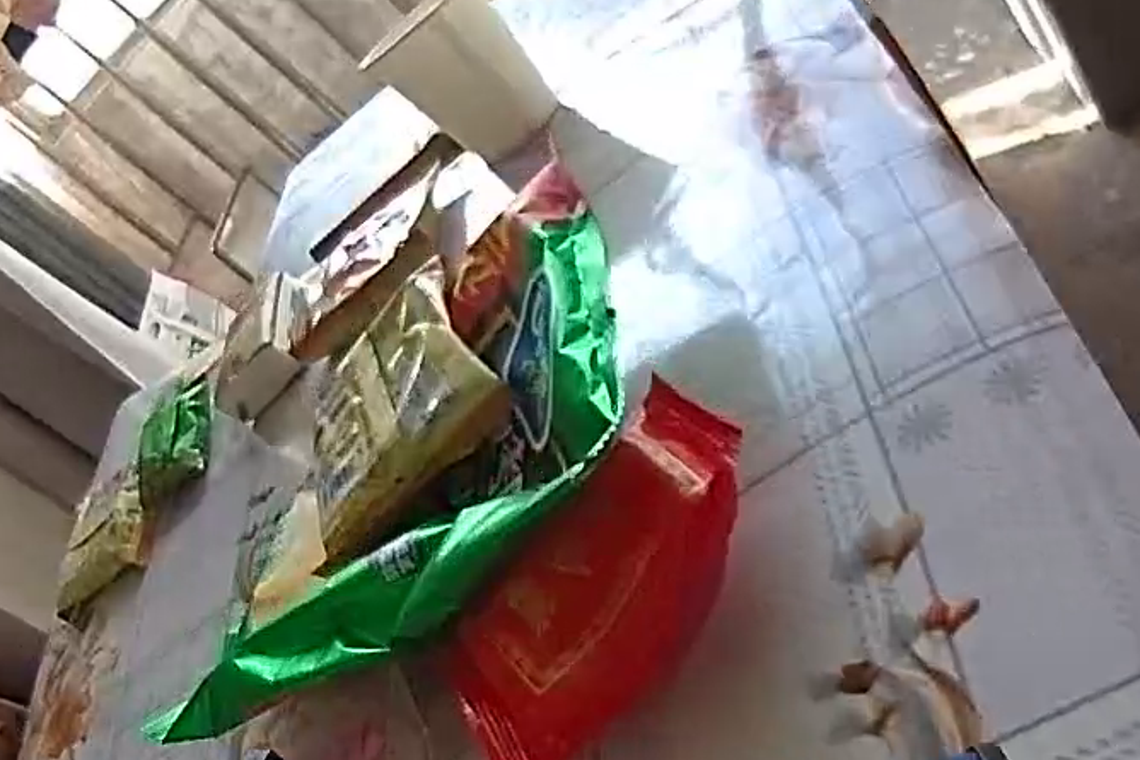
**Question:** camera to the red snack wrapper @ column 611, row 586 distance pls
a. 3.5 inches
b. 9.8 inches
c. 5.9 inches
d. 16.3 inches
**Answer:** b

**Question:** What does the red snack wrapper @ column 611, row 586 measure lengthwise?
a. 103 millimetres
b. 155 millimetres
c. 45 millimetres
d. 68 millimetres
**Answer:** a

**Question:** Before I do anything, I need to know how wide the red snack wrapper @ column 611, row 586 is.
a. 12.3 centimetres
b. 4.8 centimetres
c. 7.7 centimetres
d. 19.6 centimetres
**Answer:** b

